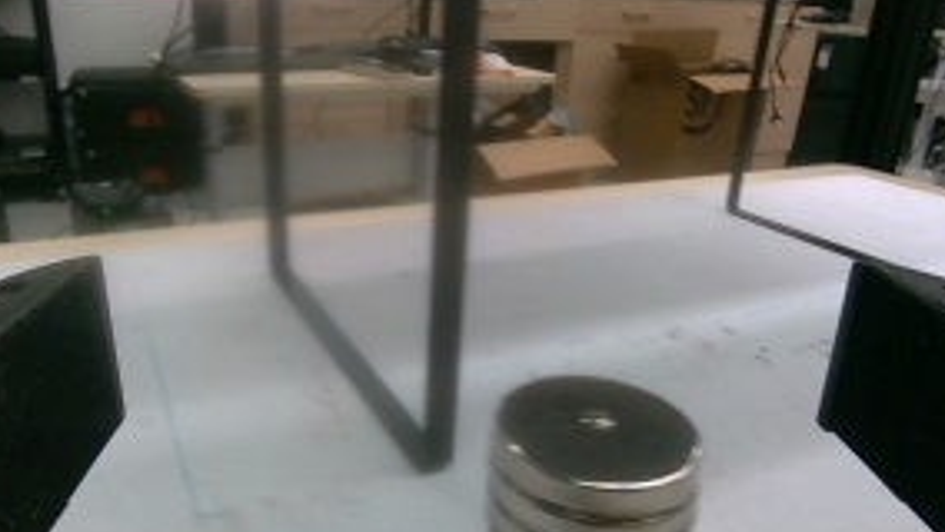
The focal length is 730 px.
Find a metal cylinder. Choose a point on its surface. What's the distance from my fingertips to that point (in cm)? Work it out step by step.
Where the fingertips would meet: pixel (458, 305), depth ≈ 11.4 cm
Metal cylinder: pixel (587, 523), depth ≈ 12.9 cm
Forward = object depth − fingertip depth = 12.9 − 11.4 = 1.5 cm
Right of the fingertips ≈ 2.4 cm
Down from the fingertips ≈ 4.0 cm
Distance = √(forward² + right² + down²) = √(1.5² + 2.4² + 4.0²) = 4.9 cm
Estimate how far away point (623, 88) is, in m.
2.912
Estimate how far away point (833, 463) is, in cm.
26.4
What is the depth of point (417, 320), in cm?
36.2
